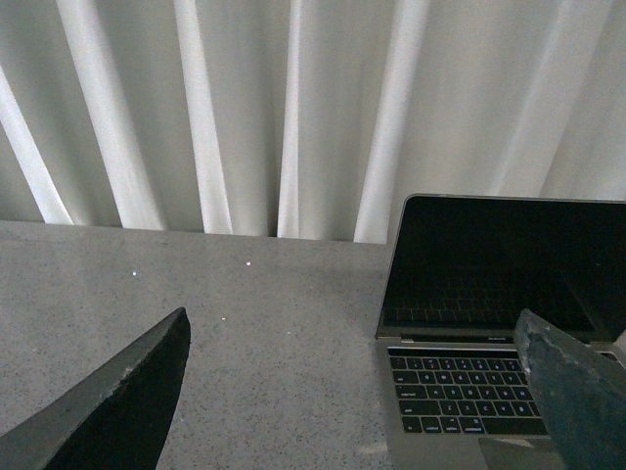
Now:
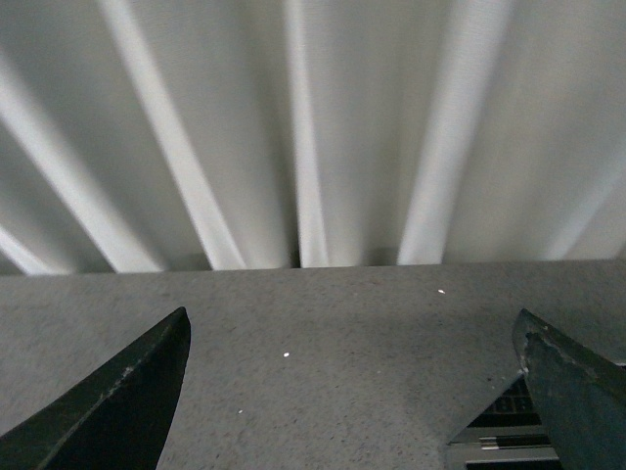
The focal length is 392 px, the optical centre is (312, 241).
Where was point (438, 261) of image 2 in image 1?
[384, 241]
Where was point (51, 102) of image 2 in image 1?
[122, 70]
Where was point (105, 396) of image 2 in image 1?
on the gripper
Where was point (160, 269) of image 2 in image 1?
[162, 228]
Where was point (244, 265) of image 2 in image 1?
[231, 228]
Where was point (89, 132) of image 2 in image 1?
[140, 98]
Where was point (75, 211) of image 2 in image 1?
[111, 159]
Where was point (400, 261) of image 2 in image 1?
[355, 239]
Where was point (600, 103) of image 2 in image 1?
[489, 121]
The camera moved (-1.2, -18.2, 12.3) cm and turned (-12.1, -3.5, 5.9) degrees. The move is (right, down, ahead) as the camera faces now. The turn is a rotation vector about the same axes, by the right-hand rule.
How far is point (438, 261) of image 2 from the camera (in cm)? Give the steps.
Match in image 1: (384, 241)
Lens distortion: small
Without the rotation = (384, 241) rotated by (12.1, 3.5, -5.9) degrees = (406, 147)
Disparity in y = 147 - 261 = -114 px
Pixels from centre = 147 - 241 = -94 px
Depth = (focal length * move down - pixels from centre * move ahead) / disparity = (392 * (-18.2) - (-94) * 12.3) / (-114) = (-7134.4 - (-1156.2)) / (-114) = -5978.2 / (-114) = 52.4 cm
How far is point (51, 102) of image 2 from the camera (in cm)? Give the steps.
Match in image 1: (122, 70)
Lens distortion: small
Without the rotation = (122, 70) rotated by (12.1, 3.5, -5.9) degrees = (108, -10)
Disparity in y = -10 - 102 = -112 px
Pixels from centre = -10 - 241 = -251 px
Depth = (focal length * move down - pixels from centre * move ahead) / disparity = (392 * (-18.2) - (-251) * 12.3) / (-112) = (-7134.4 - (-3087.3)) / (-112) = -4047.1 / (-112) = 36.1 cm
